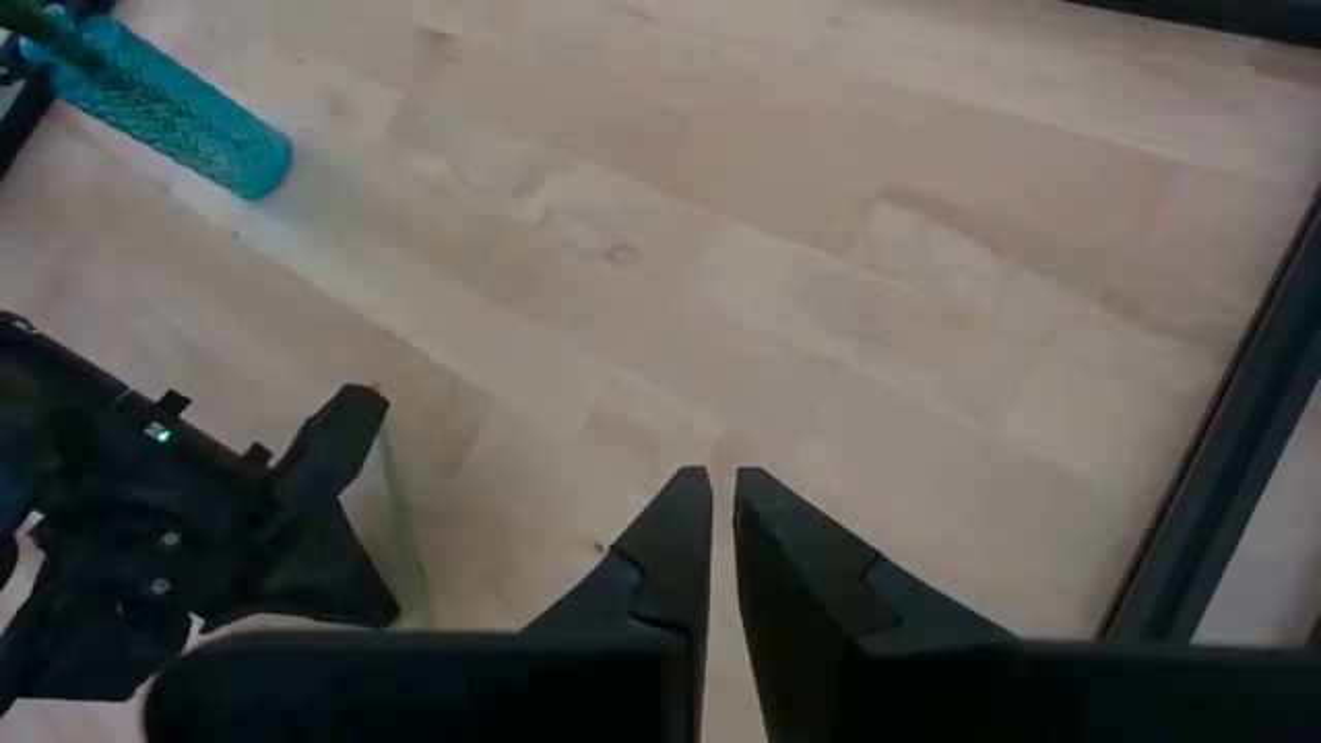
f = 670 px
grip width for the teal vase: 5.4 centimetres
